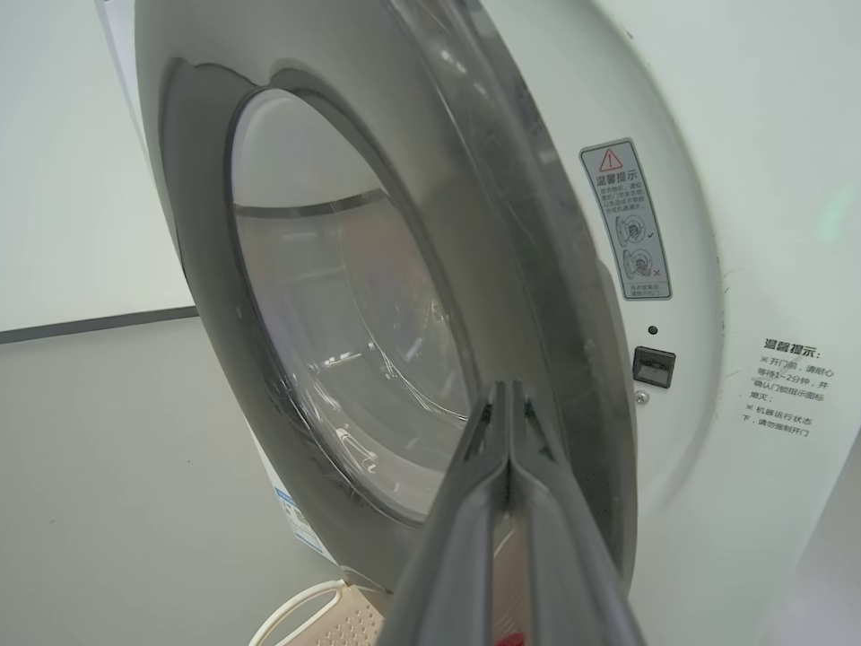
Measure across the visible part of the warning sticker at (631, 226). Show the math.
Physical size ≈ 8.2 cm
Opposite edges: (605, 144), (653, 297)
Size in pixels = sqrt((653 - 605)^2 + (297 - 144)^2) = 160 px
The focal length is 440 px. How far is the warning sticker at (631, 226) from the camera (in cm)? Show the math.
Distance from the camera = focal length * physical size / size in pixels = 440 * 8.2 / 160 = 22.5 cm
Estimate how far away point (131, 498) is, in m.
0.78
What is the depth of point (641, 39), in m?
0.17
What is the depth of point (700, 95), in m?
0.17
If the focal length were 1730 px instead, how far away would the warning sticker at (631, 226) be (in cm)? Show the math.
Distance from the camera = focal length * physical size / size in pixels = 1730 * 8.2 / 160 = 88.7 cm
